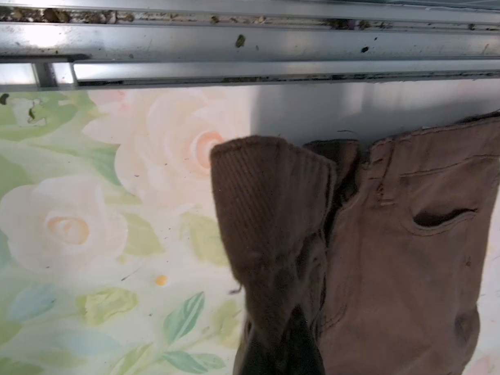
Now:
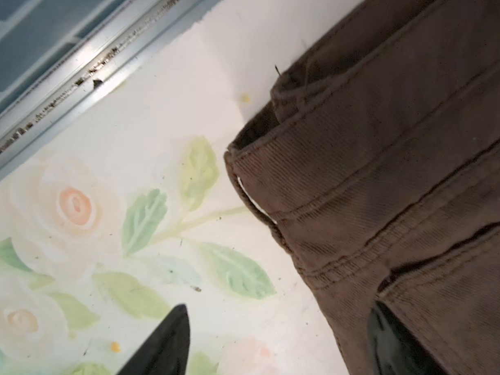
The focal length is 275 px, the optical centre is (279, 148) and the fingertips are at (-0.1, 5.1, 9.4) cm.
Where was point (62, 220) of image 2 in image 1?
[189, 155]
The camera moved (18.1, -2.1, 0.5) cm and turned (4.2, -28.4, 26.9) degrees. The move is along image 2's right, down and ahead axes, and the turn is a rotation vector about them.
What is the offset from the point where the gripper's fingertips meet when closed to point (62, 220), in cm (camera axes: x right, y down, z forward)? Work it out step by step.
Match in image 1: (189, 155)
Lens distortion: small
Corrected for the turn = (189, 155) rotated by (-4.2, 28.4, -26.9) degrees = (341, 182)
Parallax in x = 341 - 62 = 279 px
Pixels from centre = 341 - 279 = 62 px
Depth = (focal length · move right - pixels from centre · move ahead) / parallax = (275 · 18.1 - 62 · 0.5) / 279 = (4977.5 - 31) / 279 = 4946.5 / 279 = 17.7 cm
Right of the camera ≈ -14.0 cm
Down from the camera ≈ 4.2 cm
Offset = (right, down, depth) - fingertips = (-14.0, 4.2, 17.7) - (-0.1, 5.1, 9.4) = (-13.9, -0.9, 8.3) cm
Would closing now pinch that exact spot? no
